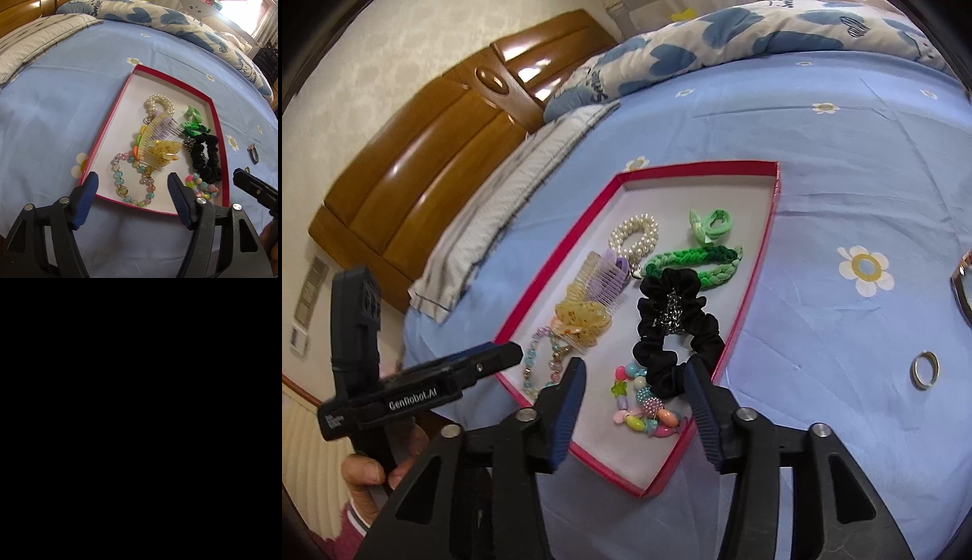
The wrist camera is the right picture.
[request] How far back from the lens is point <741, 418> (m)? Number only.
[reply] 0.07
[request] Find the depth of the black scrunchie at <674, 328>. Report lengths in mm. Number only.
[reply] 180
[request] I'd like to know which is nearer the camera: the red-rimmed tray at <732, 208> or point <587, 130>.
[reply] red-rimmed tray at <732, 208>
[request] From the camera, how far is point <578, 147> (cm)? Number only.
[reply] 58
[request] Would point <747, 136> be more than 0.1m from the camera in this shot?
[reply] Yes.
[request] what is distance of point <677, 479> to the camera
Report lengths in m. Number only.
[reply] 0.13
